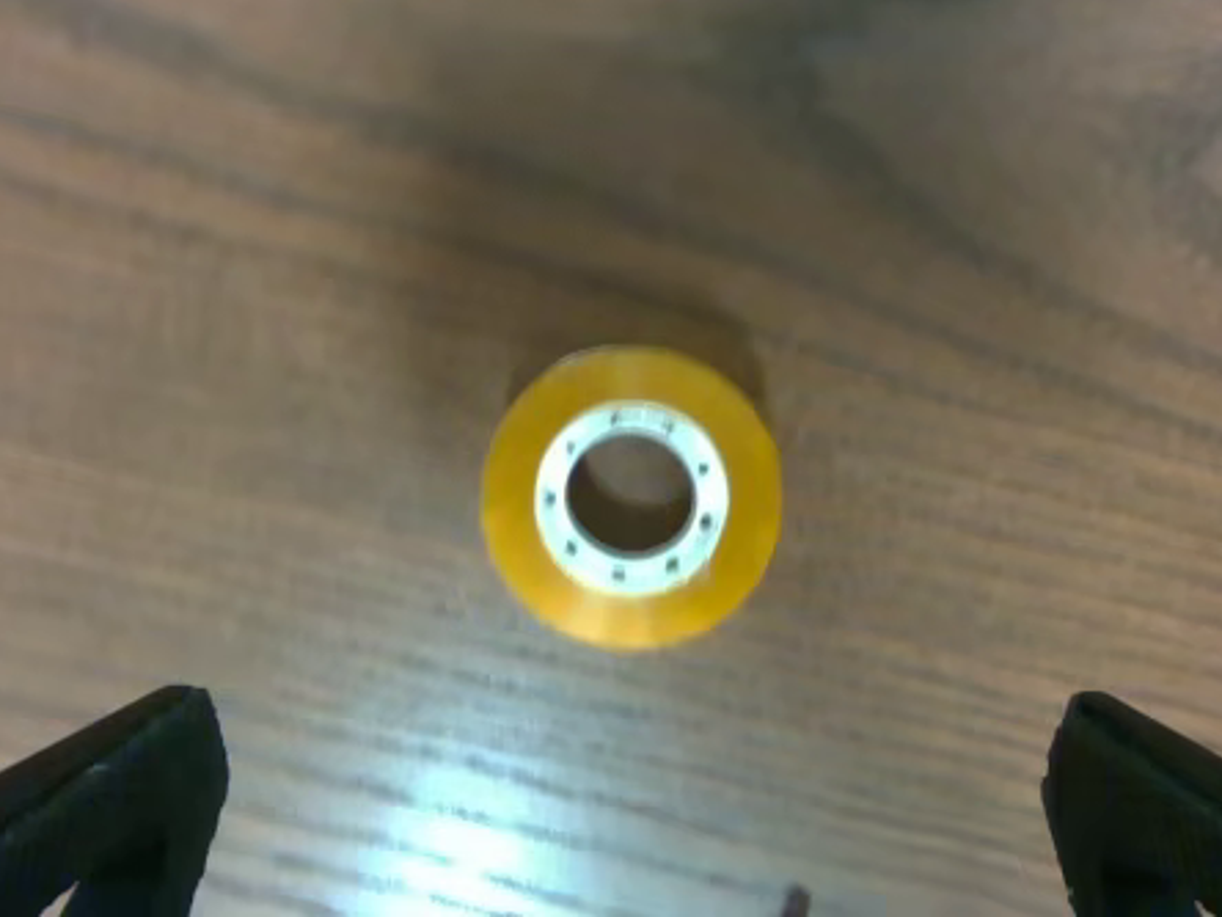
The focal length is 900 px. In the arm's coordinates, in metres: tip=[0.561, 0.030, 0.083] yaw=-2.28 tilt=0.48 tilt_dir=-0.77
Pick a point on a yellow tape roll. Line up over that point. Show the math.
Yellow tape roll: pixel (631, 598)
Going straight down, the gripper lands at: (611, 612)
Offset right in the picture ≈ 0.003 m
Offset up in the picture ≈ 0.003 m
Picture right, in the arm's axes = (cos(yaw), sin(yaw)) = (cos(-2.28), sin(-2.28)) = (-0.651, -0.759)
Picture up, in the arm's axes = (-sin(yaw), cos(yaw)) = (0.759, -0.651)
Move = offset right * picture right + offset up * picture up = 0.003 * (-0.651, -0.759) + 0.003 * (0.759, -0.651) = (0.000, -0.004) m
Target = tip + move = (0.561, 0.030) + (0.000, -0.004) = (0.561, 0.026) m
Length of the move = sqrt(0.000^2 + (-0.004)^2) = 0.004 m
Lined up already (within 0.02 m)? 0.004 < 0.02, so yes
